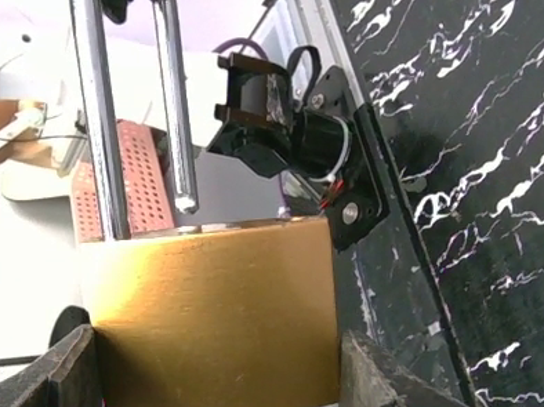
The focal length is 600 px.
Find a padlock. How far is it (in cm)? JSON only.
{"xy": [216, 324], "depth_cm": 13.5}
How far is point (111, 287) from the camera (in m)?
0.135
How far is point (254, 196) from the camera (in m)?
0.732
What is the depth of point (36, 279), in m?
2.526
